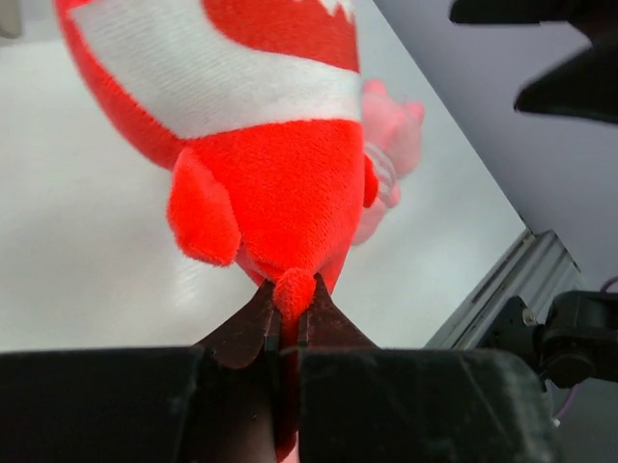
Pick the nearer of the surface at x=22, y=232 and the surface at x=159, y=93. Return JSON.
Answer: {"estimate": "surface at x=159, y=93"}
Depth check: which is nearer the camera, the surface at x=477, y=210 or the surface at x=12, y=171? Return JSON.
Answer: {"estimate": "surface at x=12, y=171"}
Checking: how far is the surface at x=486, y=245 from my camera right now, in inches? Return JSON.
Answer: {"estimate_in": 22.0}
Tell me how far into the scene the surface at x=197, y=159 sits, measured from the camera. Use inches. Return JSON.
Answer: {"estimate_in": 5.1}
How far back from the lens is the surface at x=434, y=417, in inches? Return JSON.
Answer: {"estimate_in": 1.2}
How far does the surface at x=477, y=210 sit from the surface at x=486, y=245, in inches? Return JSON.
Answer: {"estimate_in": 2.3}
